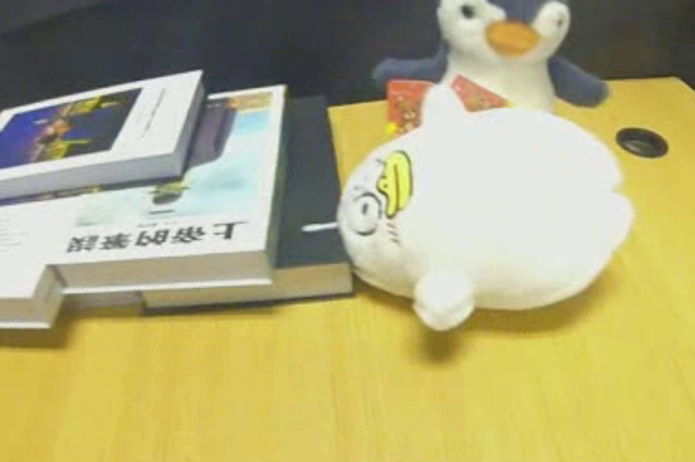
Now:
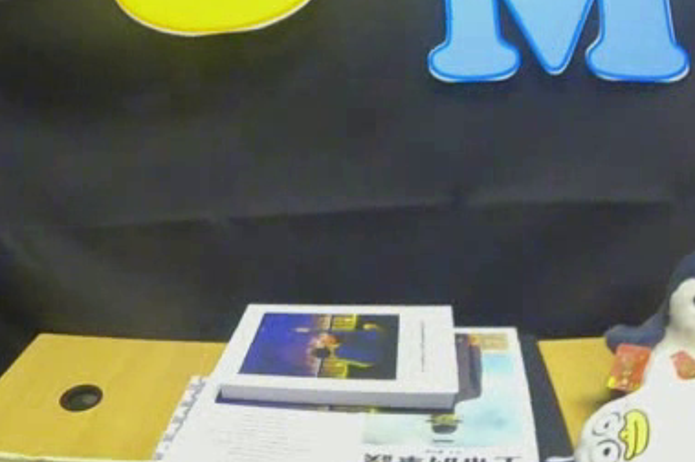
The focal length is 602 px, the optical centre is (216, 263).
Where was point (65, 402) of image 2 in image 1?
out of view
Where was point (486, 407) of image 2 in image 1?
[222, 170]
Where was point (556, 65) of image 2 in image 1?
out of view
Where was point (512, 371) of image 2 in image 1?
[266, 128]
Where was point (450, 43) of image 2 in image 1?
out of view
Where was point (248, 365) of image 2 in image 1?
out of view
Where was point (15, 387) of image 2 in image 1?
out of view
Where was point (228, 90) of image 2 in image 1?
out of view
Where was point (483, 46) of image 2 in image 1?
out of view
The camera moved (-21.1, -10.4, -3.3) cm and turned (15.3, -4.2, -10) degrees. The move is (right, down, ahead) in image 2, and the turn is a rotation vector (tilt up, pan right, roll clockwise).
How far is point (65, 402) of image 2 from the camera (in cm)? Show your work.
Same point in image 1: out of view, so can't triangulate
Depth by eye ≈ 71.9 cm
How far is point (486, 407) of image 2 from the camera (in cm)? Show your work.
Same point in image 1: (222, 170)
Lens distortion: too large to triangulate
Depth by eye ≈ 51.2 cm
